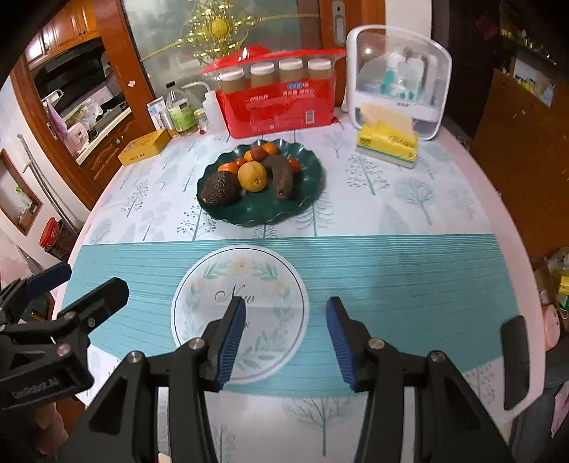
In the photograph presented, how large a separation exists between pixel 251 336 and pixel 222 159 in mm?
372

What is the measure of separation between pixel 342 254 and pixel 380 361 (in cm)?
25.3

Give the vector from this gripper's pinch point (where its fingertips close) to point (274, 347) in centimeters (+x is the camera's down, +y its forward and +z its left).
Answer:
(9.3, 12.3, 1.5)

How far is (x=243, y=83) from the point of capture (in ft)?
1.268

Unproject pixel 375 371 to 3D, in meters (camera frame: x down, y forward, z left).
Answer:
(0.047, 0.066, -0.033)

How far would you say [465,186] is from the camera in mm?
360

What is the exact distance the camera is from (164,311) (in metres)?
0.291

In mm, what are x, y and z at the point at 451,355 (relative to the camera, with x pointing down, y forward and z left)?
(153, 205, -230)

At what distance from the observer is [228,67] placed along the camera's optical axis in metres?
0.355

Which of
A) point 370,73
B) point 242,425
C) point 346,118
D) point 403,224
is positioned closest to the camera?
point 242,425

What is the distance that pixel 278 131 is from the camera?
0.518 metres

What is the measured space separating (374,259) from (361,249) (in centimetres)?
2.6

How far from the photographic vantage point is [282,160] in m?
0.360

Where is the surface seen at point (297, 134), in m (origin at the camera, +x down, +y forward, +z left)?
(-0.283, 0.507, -0.031)

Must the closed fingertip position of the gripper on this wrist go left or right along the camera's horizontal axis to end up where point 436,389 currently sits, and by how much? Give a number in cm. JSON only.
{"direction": "right", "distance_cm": 5.0}

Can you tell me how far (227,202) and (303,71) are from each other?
1.153 ft

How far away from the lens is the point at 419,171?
395 mm

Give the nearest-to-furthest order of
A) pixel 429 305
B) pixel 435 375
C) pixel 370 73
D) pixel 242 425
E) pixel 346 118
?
pixel 435 375 → pixel 242 425 → pixel 429 305 → pixel 370 73 → pixel 346 118

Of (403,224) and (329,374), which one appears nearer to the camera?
(329,374)

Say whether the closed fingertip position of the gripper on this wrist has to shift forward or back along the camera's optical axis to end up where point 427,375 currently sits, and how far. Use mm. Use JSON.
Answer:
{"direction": "back", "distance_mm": 73}

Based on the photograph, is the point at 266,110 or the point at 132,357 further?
the point at 266,110

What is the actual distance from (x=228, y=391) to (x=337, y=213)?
315mm

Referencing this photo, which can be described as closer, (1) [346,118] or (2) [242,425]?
(2) [242,425]

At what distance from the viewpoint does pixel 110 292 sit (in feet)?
0.302

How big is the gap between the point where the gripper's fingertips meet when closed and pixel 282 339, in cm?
15.3

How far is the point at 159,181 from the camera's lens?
47.9cm

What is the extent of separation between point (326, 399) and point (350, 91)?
2.014ft
